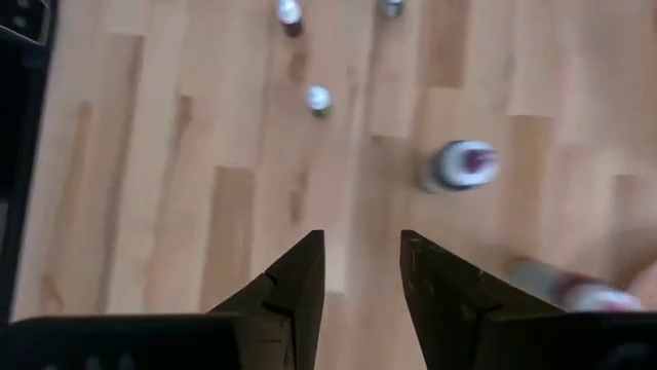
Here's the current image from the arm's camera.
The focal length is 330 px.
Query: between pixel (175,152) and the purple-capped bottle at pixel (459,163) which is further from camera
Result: Pixel (175,152), I'd say.
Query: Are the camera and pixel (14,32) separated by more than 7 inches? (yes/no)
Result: Yes.
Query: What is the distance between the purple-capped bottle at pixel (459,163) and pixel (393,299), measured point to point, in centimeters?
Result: Straight line: 15 centimeters.
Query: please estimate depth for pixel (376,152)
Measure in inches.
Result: Roughly 12 inches.
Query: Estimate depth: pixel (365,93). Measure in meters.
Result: About 0.30 meters from the camera.
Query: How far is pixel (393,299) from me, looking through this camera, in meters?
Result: About 0.29 meters from the camera.
